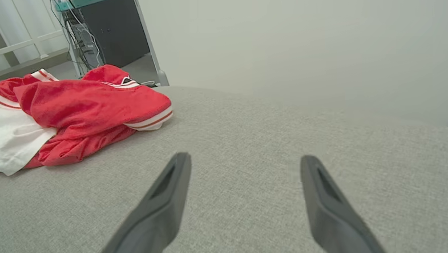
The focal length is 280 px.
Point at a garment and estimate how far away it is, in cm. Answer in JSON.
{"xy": [58, 119], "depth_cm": 35.6}
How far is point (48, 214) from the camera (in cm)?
28.1
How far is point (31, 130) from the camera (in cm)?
36.6
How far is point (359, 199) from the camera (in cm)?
23.0
